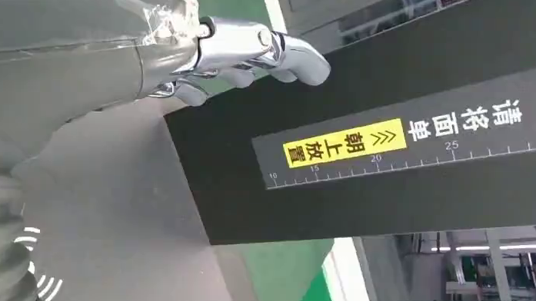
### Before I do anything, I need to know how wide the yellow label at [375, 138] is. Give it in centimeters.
2.2 centimeters

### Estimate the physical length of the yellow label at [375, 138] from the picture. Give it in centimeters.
9.2 centimeters

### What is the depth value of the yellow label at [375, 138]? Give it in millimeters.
240 millimeters

